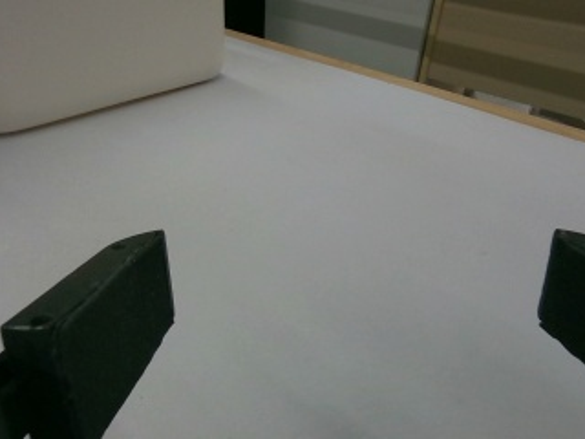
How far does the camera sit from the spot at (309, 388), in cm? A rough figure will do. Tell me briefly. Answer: Relative to the camera, the spot at (309, 388) sits at a depth of 15 cm.
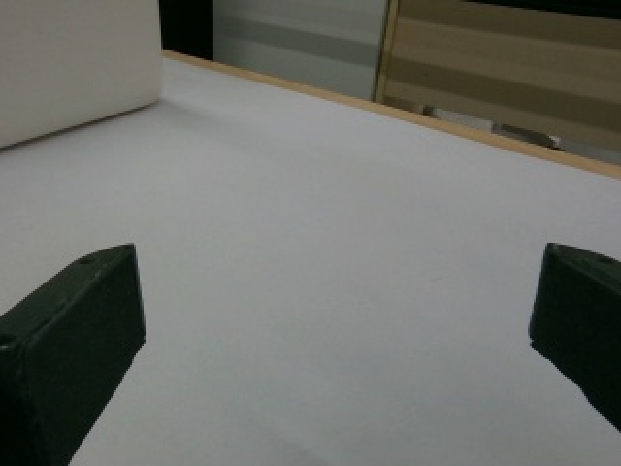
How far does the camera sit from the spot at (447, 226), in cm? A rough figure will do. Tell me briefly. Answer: Relative to the camera, the spot at (447, 226) sits at a depth of 28 cm.
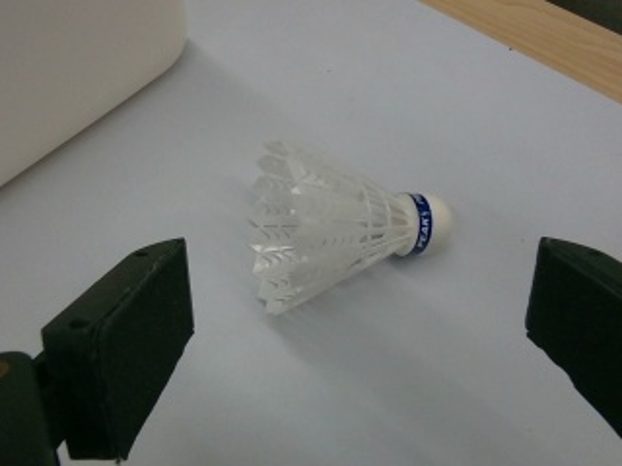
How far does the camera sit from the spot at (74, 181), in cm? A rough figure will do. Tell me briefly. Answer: Relative to the camera, the spot at (74, 181) sits at a depth of 20 cm.
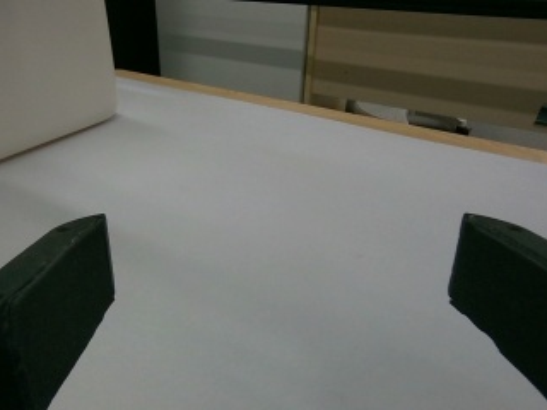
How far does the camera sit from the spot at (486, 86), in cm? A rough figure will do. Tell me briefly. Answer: Relative to the camera, the spot at (486, 86) sits at a depth of 127 cm.
